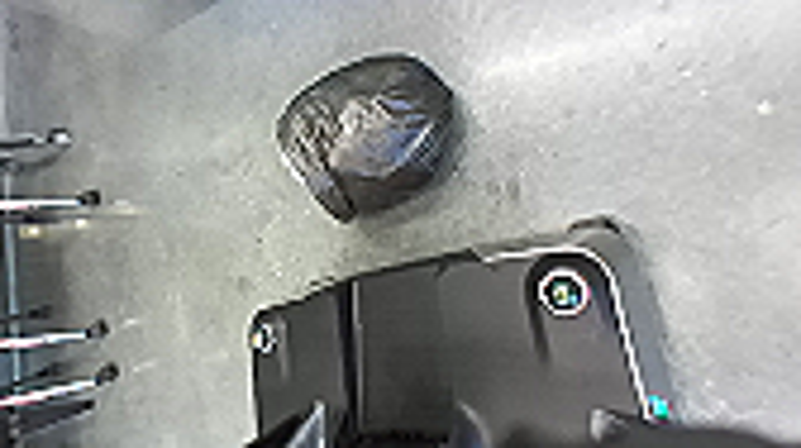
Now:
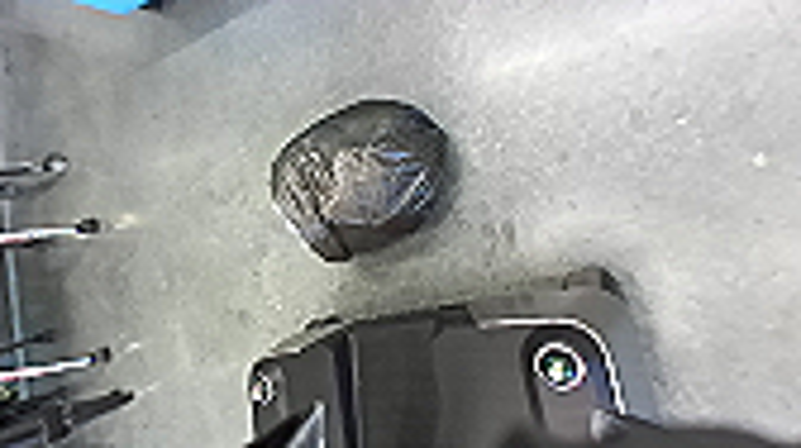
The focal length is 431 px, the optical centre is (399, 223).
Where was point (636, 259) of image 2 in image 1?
[640, 212]
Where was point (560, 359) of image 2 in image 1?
[564, 284]
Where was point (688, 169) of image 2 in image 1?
[693, 120]
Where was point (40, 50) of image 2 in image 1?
[48, 25]
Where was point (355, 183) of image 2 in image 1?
[362, 132]
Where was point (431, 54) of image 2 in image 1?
[441, 16]
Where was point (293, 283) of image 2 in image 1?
[294, 250]
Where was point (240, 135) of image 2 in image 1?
[246, 103]
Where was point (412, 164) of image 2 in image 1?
[418, 115]
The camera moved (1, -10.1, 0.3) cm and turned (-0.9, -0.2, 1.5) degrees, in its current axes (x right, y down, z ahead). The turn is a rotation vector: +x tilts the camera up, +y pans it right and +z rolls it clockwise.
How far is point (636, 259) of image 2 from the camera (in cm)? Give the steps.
Match in image 1: (640, 212)
Lens distortion: small
Without the rotation = (640, 212) rotated by (0.9, 0.2, -1.5) degrees = (642, 199)
Parallax in y = 199 - 259 = -60 px
Pixels from centre = 199 - 223 = -24 px
Depth = (focal length * move down - pixels from centre * move ahead) / parallax = (431 * (-10.1) - (-24) * 0.3) / (-60) = (-4353.1 - (-7.2)) / (-60) = -4345.9 / (-60) = 72.4 cm
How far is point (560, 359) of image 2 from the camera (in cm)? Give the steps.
Match in image 1: (564, 284)
Lens distortion: small
Without the rotation = (564, 284) rotated by (0.9, 0.2, -1.5) degrees = (567, 273)
Parallax in y = 273 - 359 = -86 px
Pixels from centre = 273 - 223 = 50 px
Depth = (focal length * move down - pixels from centre * move ahead) / parallax = (431 * (-10.1) - 50 * 0.3) / (-86) = (-4353.1 - 15) / (-86) = -4368.1 / (-86) = 50.8 cm
